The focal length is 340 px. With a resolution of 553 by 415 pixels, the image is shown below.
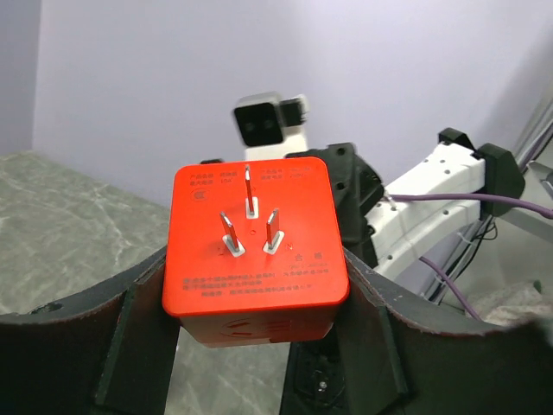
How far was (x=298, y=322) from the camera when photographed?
11.9cm

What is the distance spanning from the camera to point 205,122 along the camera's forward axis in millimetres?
720

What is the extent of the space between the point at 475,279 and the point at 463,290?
4.2cm

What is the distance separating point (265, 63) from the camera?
0.664 meters

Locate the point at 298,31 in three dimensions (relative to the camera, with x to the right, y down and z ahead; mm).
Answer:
(44, -339, 640)

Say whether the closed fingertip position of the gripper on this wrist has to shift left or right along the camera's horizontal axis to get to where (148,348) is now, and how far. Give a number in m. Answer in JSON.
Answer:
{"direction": "left", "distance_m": 0.031}

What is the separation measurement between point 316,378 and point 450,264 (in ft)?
1.388

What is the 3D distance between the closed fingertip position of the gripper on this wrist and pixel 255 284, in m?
0.044

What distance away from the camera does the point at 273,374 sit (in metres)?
0.457

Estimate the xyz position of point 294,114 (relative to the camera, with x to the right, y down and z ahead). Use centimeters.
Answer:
(1.7, -8.4, 30.0)

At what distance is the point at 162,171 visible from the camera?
30.42 inches

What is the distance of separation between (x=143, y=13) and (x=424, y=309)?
777 mm

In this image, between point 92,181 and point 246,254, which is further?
point 92,181

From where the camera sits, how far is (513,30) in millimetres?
602

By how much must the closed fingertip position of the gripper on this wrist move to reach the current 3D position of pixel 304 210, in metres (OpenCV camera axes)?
(0.016, -0.017, -0.030)

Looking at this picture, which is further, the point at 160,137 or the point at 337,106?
the point at 160,137

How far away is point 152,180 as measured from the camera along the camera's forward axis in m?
0.784

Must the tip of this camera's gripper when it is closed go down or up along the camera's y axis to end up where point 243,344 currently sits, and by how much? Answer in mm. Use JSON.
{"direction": "down", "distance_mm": 40}

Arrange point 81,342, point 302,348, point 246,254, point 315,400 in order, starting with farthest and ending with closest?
point 302,348
point 315,400
point 246,254
point 81,342

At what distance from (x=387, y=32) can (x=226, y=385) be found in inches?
25.37

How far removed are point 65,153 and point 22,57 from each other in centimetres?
21.1

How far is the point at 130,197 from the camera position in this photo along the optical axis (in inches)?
29.87

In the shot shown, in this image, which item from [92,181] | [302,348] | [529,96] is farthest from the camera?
[92,181]

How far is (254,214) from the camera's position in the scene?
0.388 ft

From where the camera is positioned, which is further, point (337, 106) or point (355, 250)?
point (337, 106)

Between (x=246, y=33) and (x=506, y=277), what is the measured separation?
0.825 meters

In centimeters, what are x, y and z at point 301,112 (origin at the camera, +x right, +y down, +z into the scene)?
(2.4, -8.7, 30.4)
